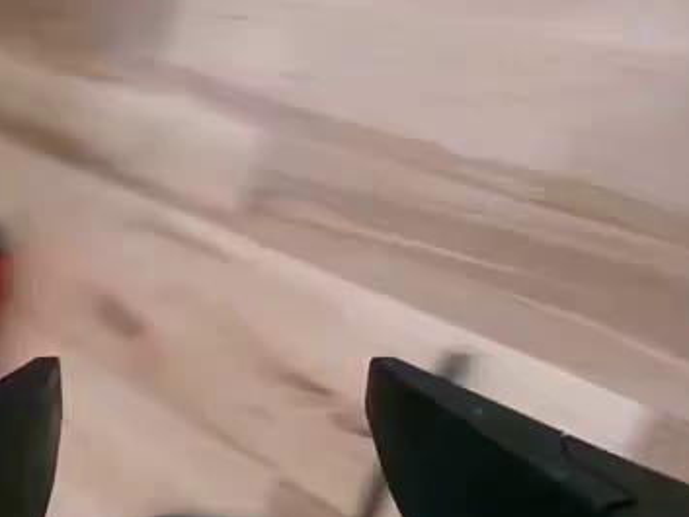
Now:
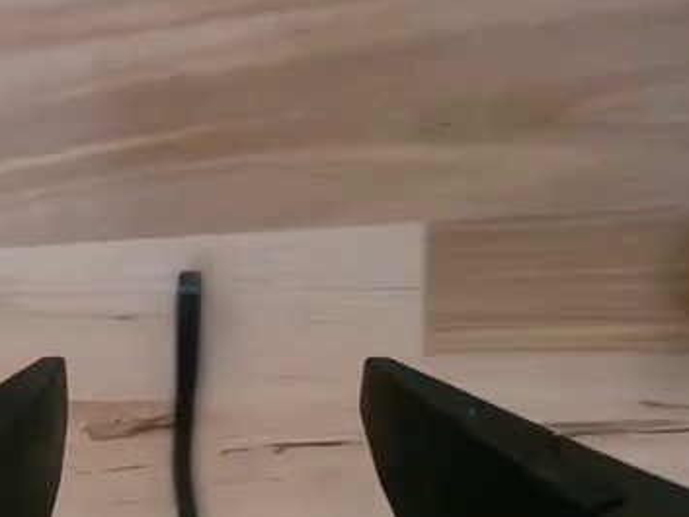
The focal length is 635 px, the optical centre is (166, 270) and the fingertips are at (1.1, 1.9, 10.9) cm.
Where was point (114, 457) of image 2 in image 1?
[340, 442]
